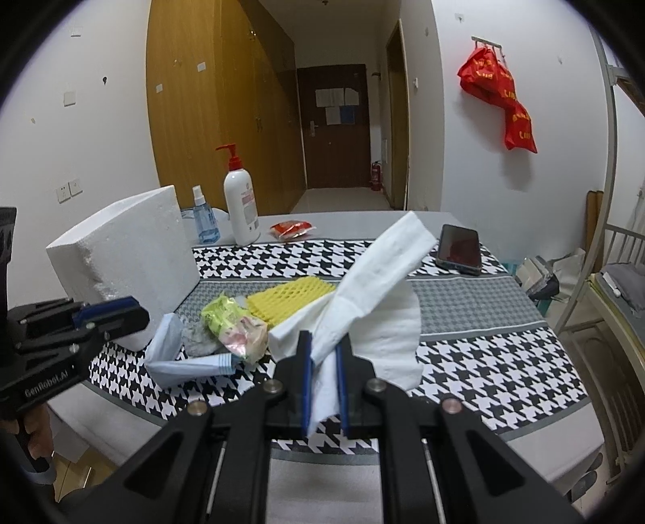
As the crow flies, the point at (434,169) to the white tissue at (375,278) is 1440 mm.
Between the white tissue at (375,278) and the point at (434,169), the more distant from the lens is the point at (434,169).
Measured from the camera, the point at (406,259) is 141 mm away.
The direct distance between the point at (253,81) and the point at (502,236) works out to 2229 mm.
Looking through the camera, the point at (502,236) is about 1265 mm away.
